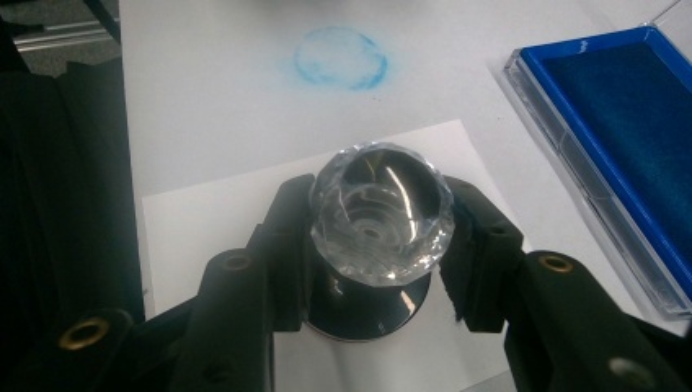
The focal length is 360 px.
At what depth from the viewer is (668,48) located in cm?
18.4

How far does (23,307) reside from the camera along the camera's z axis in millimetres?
149

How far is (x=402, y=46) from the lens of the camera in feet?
0.64

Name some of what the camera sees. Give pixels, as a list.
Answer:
- stamp [379,218]

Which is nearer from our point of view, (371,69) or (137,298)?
(137,298)

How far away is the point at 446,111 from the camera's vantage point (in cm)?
17.6

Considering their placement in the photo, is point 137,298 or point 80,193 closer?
point 137,298

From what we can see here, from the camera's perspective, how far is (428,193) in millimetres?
93

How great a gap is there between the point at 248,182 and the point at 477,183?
0.10m

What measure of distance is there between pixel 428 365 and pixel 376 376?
0.02 metres

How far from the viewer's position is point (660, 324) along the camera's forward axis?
13.8 centimetres

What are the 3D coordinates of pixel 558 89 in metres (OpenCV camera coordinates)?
(0.102, -0.051, 0.168)

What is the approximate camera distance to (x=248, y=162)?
155 mm

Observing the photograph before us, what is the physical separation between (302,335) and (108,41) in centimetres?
125.3

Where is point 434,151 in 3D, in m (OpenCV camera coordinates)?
(0.042, -0.021, 0.165)

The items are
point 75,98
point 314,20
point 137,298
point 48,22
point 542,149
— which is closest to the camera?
point 137,298

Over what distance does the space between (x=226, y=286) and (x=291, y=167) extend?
95mm

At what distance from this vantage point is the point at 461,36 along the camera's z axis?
201 millimetres
